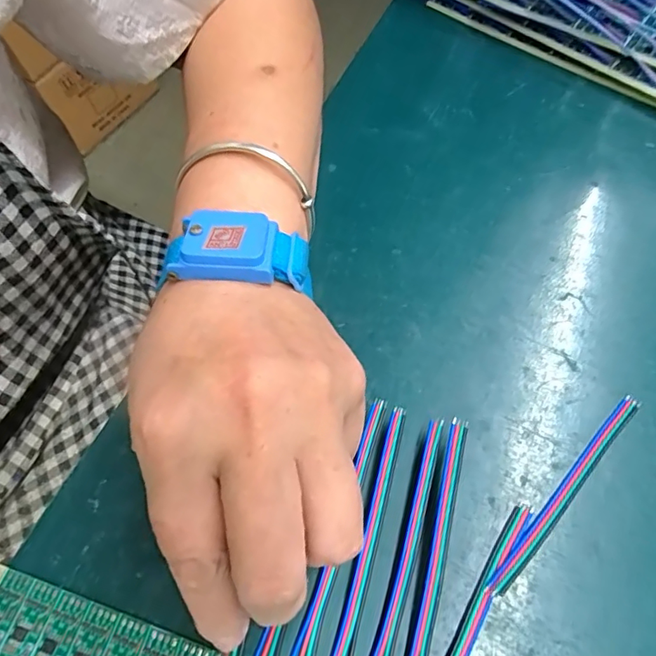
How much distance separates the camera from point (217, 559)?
144 mm

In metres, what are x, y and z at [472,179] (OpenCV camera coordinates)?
(0.081, -0.085, 0.265)

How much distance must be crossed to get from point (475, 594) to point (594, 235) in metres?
0.176

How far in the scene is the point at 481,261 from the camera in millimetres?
241

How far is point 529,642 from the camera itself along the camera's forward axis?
17.1cm

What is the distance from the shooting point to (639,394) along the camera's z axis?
206 millimetres

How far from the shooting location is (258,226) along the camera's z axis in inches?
6.99

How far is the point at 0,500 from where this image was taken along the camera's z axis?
23.1 centimetres

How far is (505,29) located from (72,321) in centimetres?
33.2

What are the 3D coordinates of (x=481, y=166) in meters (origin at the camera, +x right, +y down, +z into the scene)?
(0.087, -0.093, 0.267)

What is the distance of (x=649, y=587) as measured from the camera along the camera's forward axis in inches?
6.90

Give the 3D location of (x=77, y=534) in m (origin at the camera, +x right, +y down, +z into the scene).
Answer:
(-0.097, 0.078, 0.191)

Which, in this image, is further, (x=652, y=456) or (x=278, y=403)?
(x=652, y=456)

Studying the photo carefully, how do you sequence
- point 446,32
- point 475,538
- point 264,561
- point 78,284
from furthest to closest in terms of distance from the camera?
point 446,32 → point 78,284 → point 475,538 → point 264,561

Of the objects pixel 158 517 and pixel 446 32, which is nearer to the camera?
pixel 158 517

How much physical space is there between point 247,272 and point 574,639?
166mm

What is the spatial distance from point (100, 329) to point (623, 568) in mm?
273

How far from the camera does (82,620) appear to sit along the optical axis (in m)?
0.177

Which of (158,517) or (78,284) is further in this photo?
(78,284)

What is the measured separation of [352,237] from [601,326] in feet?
0.412

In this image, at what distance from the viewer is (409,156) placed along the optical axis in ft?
0.897

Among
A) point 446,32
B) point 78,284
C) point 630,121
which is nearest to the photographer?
point 78,284

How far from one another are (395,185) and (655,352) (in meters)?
0.149
